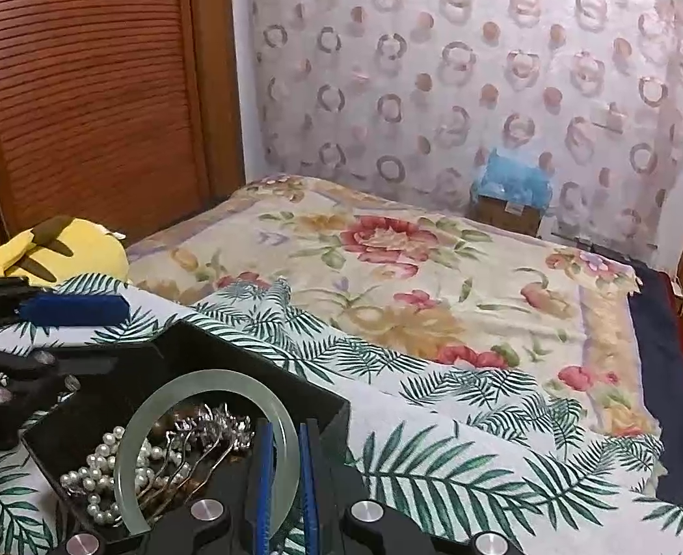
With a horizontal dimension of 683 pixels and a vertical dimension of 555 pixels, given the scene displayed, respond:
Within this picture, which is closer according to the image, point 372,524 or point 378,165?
point 372,524

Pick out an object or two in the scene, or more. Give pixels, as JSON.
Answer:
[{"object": "green bangle", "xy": [157, 409]}]

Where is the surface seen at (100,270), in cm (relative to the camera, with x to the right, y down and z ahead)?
(-43.9, -2.5, 64.4)

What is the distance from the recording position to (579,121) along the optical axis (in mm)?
1535

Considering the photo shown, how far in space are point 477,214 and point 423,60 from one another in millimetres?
784

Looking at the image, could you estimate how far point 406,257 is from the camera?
1.052m

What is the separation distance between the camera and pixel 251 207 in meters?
1.224

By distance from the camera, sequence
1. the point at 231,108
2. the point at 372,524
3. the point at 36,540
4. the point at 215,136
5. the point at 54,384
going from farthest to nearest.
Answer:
the point at 231,108
the point at 215,136
the point at 36,540
the point at 54,384
the point at 372,524

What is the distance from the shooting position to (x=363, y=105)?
193.5 centimetres

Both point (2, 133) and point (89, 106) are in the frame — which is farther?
point (89, 106)

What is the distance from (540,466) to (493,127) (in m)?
1.858

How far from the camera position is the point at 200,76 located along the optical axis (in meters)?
1.161

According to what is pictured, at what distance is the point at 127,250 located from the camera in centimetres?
88.7

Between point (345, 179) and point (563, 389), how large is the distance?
68.64 inches

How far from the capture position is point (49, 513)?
0.161 meters

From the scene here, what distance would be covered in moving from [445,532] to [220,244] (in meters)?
0.945

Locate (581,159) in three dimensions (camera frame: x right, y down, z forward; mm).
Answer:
(1148, -589, 1603)

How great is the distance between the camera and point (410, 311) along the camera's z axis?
826mm
